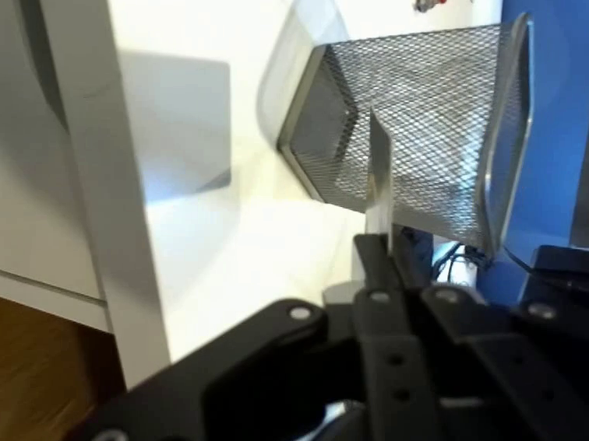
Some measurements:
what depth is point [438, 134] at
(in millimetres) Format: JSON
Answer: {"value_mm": 269}
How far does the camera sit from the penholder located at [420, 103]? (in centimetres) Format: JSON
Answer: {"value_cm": 28.2}
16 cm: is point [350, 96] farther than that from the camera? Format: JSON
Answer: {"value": true}
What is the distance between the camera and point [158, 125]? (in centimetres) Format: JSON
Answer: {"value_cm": 21.0}
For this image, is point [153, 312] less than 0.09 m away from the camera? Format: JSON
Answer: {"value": false}
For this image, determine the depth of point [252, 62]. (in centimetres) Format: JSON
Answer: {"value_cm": 26.3}
